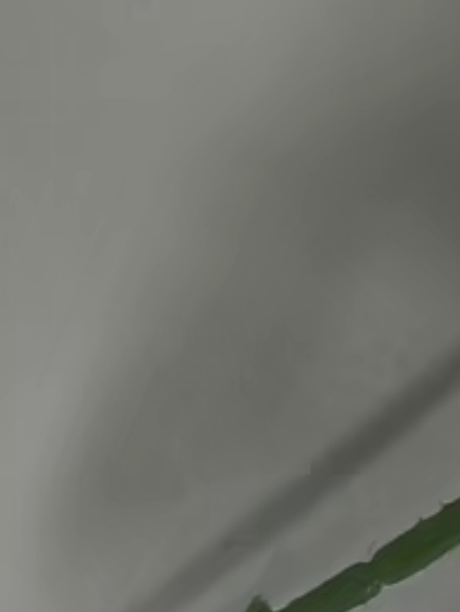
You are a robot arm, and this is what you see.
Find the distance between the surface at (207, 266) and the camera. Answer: Depth: 13.4 cm.
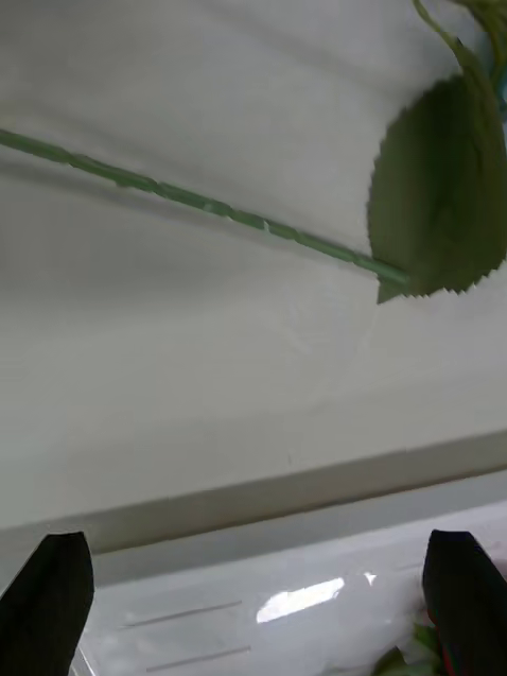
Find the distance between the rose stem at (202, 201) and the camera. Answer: Depth: 18.5 cm.
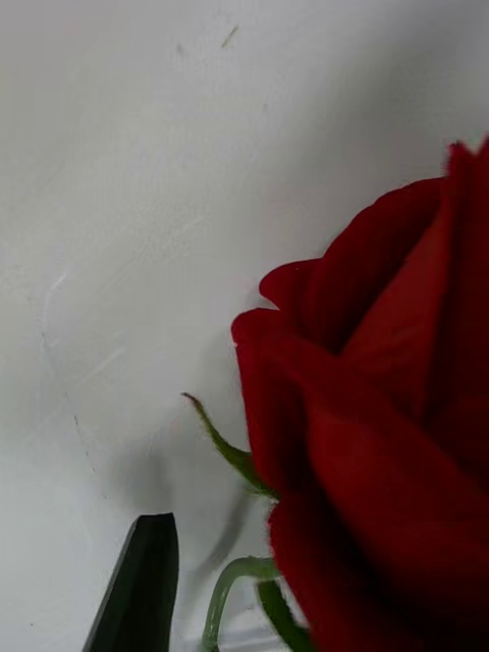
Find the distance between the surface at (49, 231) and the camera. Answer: Depth: 7.7 cm.
